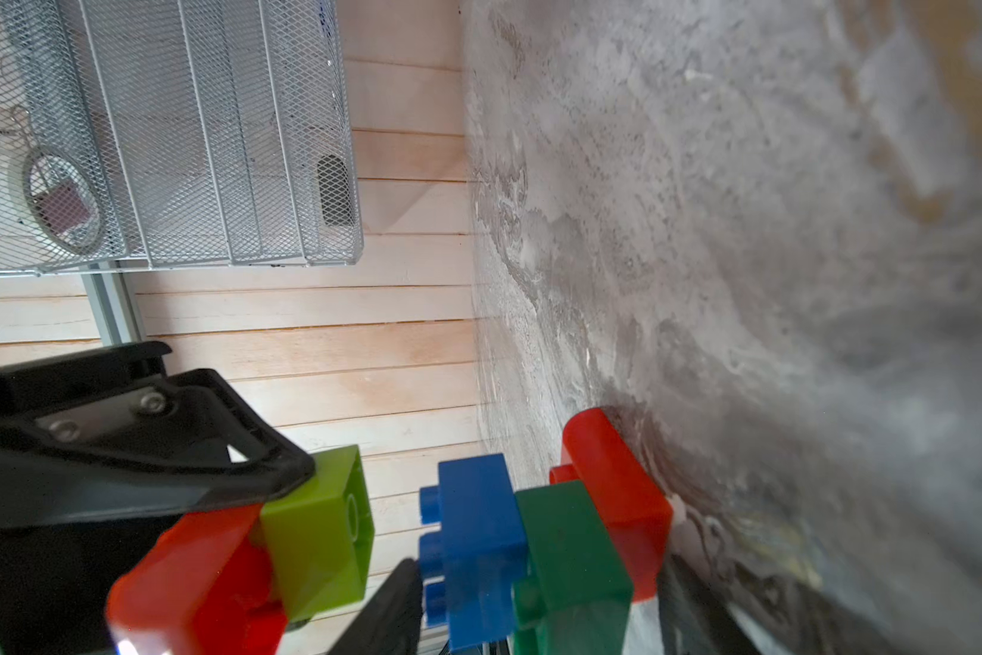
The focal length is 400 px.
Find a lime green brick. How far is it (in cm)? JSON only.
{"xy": [318, 530], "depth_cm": 9.6}
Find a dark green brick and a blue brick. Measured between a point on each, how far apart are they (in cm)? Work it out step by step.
Dark green brick: pixel (573, 594), depth: about 7.8 cm
Blue brick: pixel (477, 547), depth: about 8.7 cm
Gap across the image: about 2.1 cm
Depth gap = 8.7 - 7.8 = 0.9 cm
Straight-line distance = sqrt(gap across the image^2 + depth gap^2) = sqrt(2.1^2 + 0.9^2) = 2.3 cm
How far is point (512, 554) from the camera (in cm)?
8.8
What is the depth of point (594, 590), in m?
0.079
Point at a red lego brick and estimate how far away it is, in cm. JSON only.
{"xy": [195, 614], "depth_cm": 7.2}
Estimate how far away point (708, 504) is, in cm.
8.7
